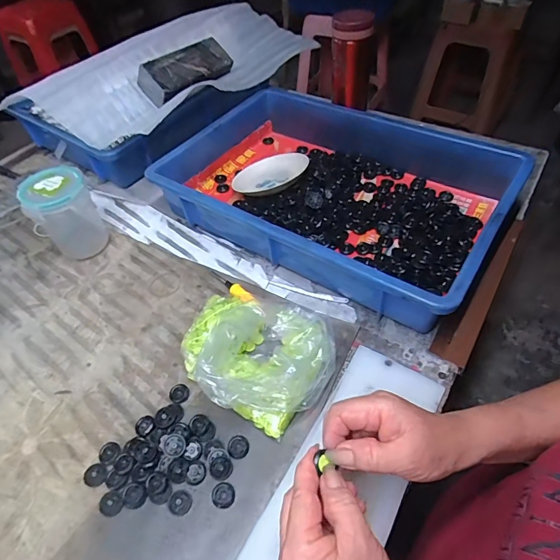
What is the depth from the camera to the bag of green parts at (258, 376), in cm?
42.0
